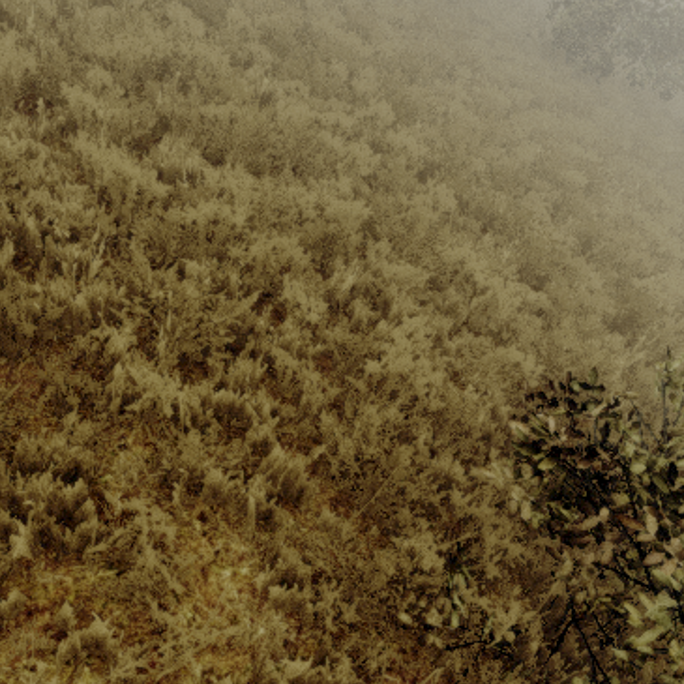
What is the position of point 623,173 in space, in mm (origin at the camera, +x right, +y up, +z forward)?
(6331, 3744, 13128)

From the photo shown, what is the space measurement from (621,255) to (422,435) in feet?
20.5

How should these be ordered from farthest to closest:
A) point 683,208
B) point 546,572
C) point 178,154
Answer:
point 683,208, point 178,154, point 546,572

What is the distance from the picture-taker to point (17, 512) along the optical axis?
3.45m

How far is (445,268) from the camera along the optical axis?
279 inches

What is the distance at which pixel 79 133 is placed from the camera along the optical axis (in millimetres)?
5880

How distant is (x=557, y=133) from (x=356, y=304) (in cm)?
952

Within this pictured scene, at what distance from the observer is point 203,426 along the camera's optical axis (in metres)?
4.32

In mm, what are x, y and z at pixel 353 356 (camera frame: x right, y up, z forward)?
(121, -145, 5127)

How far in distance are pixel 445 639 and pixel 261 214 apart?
4337 millimetres

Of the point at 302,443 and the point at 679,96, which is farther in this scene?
the point at 679,96

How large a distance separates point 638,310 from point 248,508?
6.06m

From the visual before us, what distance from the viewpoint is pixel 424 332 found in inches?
221

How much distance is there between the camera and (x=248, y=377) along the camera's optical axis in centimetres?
439

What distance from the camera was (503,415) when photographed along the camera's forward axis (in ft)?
17.5

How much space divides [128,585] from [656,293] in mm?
7855

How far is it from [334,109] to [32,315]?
17.6ft

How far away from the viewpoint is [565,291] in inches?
280

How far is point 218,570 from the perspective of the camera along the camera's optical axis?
3.67 meters

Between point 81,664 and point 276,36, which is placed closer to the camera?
point 81,664

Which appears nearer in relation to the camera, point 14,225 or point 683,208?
point 14,225

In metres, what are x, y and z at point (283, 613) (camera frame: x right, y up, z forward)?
(-0.34, -1.66, 3.59)

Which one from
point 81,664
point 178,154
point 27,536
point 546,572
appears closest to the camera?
point 81,664
